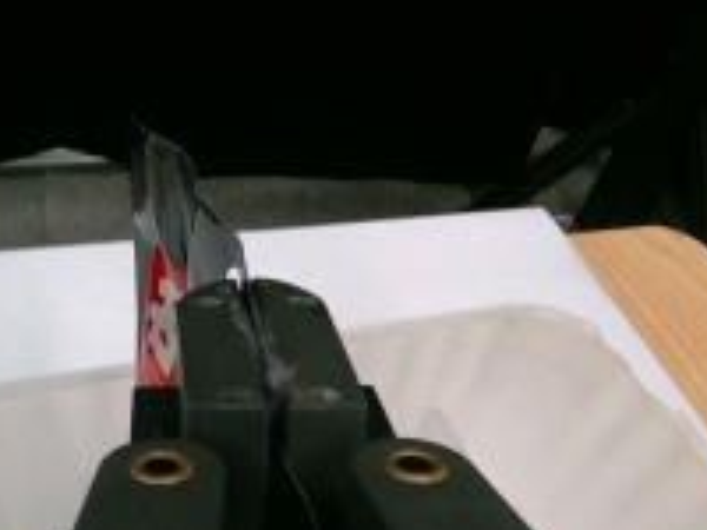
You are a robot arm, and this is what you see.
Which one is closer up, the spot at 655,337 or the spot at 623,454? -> Pretty sure it's the spot at 623,454.
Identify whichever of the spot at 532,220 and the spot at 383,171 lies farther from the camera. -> The spot at 383,171 is farther.
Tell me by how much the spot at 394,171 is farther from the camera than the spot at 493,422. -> The spot at 394,171 sits 110.7 cm further back.
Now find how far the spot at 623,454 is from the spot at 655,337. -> It comes to 18.1 cm.
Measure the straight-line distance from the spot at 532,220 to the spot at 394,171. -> Approximately 95.3 cm.
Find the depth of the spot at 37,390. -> That's 17.4 cm.
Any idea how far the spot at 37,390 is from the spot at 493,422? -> About 13.4 cm apart.
